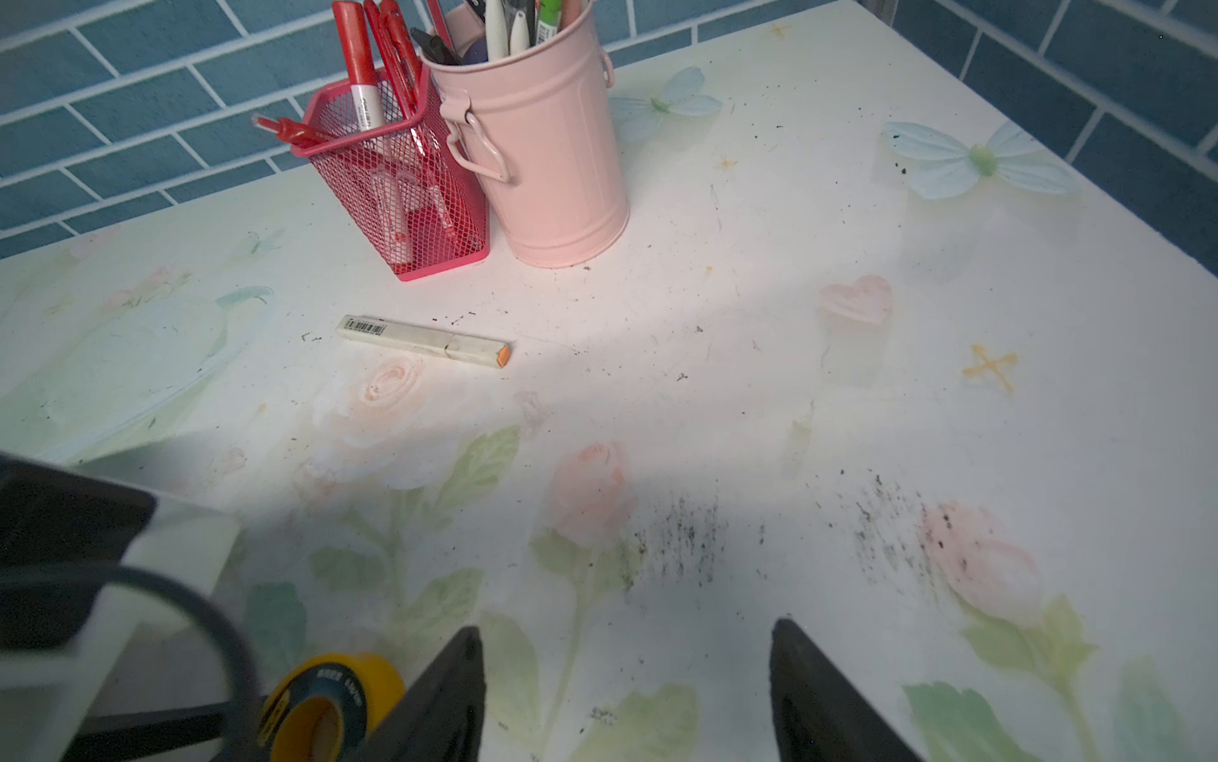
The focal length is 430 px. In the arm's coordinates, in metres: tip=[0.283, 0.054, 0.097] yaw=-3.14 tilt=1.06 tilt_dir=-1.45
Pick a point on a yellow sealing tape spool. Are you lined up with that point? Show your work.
Yellow sealing tape spool: pixel (336, 696)
Going straight down, the gripper lands at: (664, 665)
Error right in the image ≈ -0.125 m
Error up in the image ≈ -0.012 m
Image right, in the arm's axes = (cos(yaw), sin(yaw)) = (cos(-3.14), sin(-3.14)) = (-1.000, -0.002)
Image up, in the arm's axes = (-sin(yaw), cos(yaw)) = (0.002, -1.000)
Move = error right × image right + error up × image up = -0.125 × (-1.000, -0.002) + (-0.012) × (0.002, -1.000) = (0.125, 0.012) m
Goal = tip + move = (0.283, 0.054) + (0.125, 0.012) = (0.408, 0.066) m
Distance to move = √(0.125² + 0.012²) = 0.126 m
Lined up (within 0.02 m)? 0.126 ≥ 0.02, so no
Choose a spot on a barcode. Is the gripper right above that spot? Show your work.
Barcode: pixel (361, 326)
Going straight down, the gripper lands at: (664, 665)
Error right in the image ≈ -0.197 m
Error up in the image ≈ 0.185 m
Image right, in the arm's axes = (cos(yaw), sin(yaw)) = (cos(-3.14), sin(-3.14)) = (-1.000, -0.002)
Image up, in the arm's axes = (-sin(yaw), cos(yaw)) = (0.002, -1.000)
Move = error right × image right + error up × image up = -0.197 × (-1.000, -0.002) + 0.185 × (0.002, -1.000) = (0.197, -0.185) m
Goal = tip + move = (0.283, 0.054) + (0.197, -0.185) = (0.480, -0.131) m
Distance to move = √(0.197² + (-0.185)²) = 0.270 m
Lined up (within 0.02 m)? 0.270 ≥ 0.02, so no
